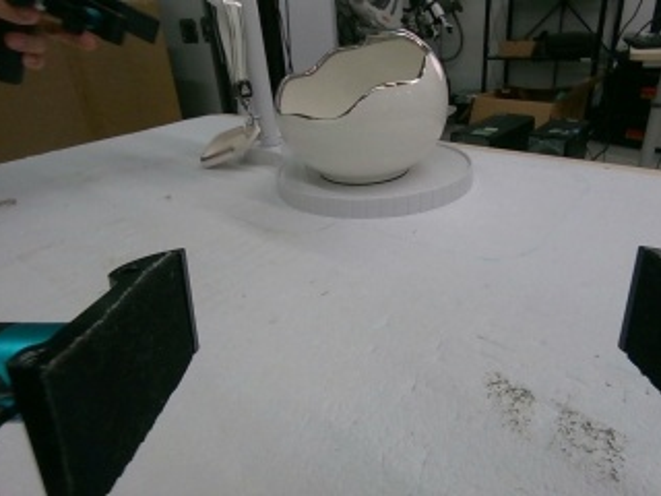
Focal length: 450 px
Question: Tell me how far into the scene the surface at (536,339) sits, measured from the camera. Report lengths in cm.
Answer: 18.9 cm.

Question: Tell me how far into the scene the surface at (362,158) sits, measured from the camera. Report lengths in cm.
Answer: 31.7 cm.

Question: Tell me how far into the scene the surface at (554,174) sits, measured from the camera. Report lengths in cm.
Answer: 36.5 cm.

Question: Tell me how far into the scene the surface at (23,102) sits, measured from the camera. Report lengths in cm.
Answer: 153.1 cm.

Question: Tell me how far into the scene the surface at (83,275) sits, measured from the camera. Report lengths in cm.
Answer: 28.7 cm.

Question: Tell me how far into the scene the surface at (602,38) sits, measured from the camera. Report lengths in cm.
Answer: 232.9 cm.

